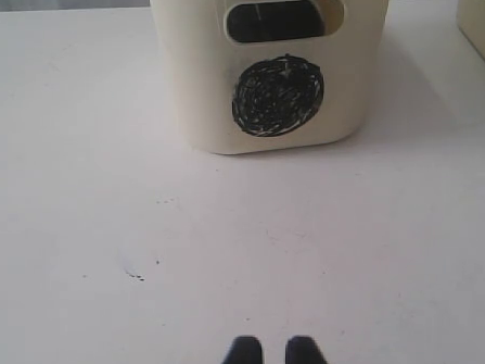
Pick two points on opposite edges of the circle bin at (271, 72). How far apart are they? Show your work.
Physical size: about 14.9 cm
Edges: (168, 74), (374, 74)
Size in pixels = 374 - 168 = 206 px
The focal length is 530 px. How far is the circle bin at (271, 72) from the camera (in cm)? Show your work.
Distance = focal length * physical size / size in pixels = 530 * 14.9 / 206 = 38.3 cm
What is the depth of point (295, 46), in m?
0.350
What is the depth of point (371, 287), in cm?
31.3
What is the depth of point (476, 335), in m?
0.287
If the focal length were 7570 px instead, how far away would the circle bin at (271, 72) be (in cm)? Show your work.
Distance = focal length * physical size / size in pixels = 7570 * 14.9 / 206 = 547.5 cm
